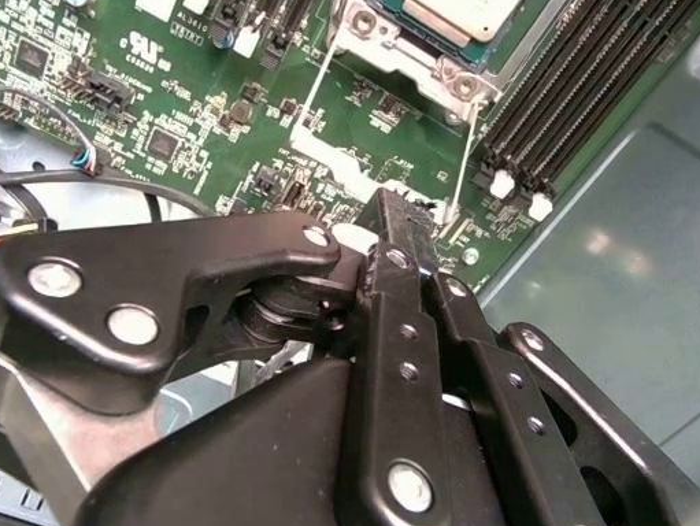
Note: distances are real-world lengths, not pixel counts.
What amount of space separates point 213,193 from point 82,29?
81 millimetres

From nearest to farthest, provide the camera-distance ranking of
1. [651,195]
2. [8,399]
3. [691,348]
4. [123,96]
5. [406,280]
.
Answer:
[8,399] → [406,280] → [691,348] → [651,195] → [123,96]

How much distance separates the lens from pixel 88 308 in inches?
2.69

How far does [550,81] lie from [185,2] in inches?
5.54

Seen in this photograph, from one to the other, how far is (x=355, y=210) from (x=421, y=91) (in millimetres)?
65

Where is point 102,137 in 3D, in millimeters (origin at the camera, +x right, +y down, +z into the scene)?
(-106, -54, 230)

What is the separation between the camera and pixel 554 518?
6.8 cm

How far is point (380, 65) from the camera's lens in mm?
198

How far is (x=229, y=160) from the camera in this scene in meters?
0.235

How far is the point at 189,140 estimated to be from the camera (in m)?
0.230

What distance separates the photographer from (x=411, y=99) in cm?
22.0

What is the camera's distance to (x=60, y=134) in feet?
0.753

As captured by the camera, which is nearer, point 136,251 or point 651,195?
point 136,251

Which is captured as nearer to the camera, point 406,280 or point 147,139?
point 406,280

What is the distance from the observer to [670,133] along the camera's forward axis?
19.8 cm

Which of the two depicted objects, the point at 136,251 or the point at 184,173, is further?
the point at 184,173

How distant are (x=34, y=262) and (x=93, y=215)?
214 mm

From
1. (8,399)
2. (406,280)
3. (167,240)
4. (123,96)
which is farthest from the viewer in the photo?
(123,96)

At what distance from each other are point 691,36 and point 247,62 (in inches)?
6.81

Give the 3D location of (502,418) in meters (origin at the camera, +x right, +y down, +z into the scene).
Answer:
(0.024, 0.024, 0.085)

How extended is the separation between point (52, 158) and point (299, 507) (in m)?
0.240

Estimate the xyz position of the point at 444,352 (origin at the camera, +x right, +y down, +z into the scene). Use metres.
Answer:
(0.019, 0.018, 0.112)

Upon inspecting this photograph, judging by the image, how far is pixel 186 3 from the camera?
18.4 centimetres
